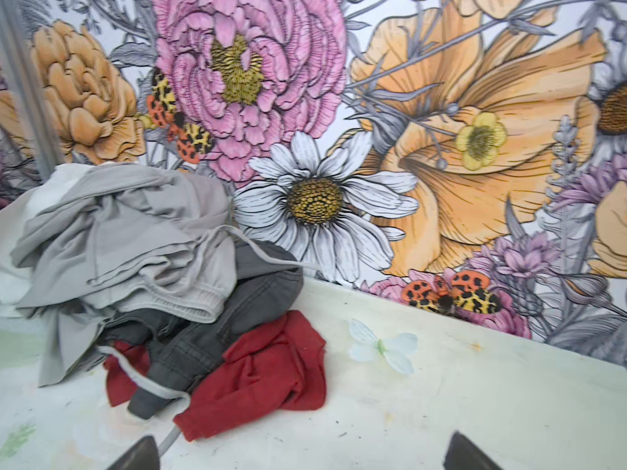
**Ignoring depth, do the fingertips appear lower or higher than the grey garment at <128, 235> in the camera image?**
Lower.

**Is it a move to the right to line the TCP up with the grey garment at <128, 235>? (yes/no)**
No.

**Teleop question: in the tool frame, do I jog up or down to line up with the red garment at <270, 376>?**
down

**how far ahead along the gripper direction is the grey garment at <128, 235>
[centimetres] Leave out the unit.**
33.3

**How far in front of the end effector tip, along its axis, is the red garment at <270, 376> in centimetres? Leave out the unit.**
19.2

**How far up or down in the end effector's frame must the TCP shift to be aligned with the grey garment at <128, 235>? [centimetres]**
4.9 down

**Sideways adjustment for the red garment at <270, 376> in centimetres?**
3.2 left

